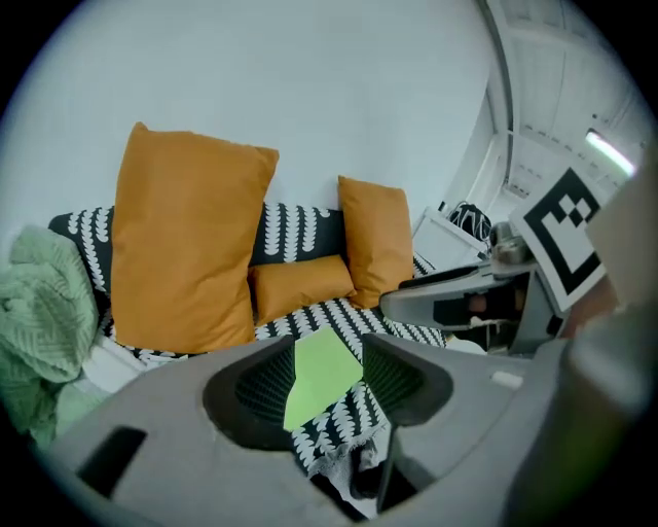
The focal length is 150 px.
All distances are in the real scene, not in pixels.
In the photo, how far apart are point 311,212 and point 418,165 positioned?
710 millimetres

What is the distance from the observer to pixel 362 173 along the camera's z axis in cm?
59.8

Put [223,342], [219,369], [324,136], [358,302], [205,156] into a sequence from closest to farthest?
1. [219,369]
2. [205,156]
3. [223,342]
4. [324,136]
5. [358,302]

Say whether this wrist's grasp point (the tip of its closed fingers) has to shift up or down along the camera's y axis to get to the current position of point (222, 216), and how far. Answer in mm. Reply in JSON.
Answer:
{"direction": "up", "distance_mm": 137}

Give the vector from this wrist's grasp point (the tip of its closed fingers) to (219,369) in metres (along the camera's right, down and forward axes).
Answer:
(-0.059, -0.002, -0.055)

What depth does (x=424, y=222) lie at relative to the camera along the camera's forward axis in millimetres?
1099

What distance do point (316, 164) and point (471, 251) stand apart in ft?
3.608

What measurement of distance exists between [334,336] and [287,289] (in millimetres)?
188

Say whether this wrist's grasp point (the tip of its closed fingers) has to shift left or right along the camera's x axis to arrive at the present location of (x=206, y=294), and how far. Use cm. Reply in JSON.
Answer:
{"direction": "left", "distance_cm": 24.7}

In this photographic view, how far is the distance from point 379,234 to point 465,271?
1.497 feet

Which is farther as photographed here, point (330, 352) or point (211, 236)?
point (330, 352)

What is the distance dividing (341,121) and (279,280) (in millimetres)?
568

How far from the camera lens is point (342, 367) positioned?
330 mm

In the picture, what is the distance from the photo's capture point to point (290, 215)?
501mm

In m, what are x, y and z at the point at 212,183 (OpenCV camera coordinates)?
(-0.218, -0.143, 0.235)

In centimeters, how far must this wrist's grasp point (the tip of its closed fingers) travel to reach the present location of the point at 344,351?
31.6

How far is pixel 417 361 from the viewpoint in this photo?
6.4 cm

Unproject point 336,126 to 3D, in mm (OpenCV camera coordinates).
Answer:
(27, -454, 431)

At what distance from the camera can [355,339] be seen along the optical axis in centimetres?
47.5

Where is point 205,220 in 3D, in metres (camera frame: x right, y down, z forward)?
(-0.227, -0.072, 0.237)

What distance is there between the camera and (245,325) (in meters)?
0.341

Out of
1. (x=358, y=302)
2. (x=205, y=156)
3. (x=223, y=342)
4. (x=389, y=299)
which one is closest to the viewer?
(x=389, y=299)

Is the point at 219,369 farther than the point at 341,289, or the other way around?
the point at 341,289

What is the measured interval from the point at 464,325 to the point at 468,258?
1.157 m

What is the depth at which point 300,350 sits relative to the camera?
340mm

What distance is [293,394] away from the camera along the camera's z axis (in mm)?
257

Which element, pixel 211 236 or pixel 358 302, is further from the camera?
pixel 358 302
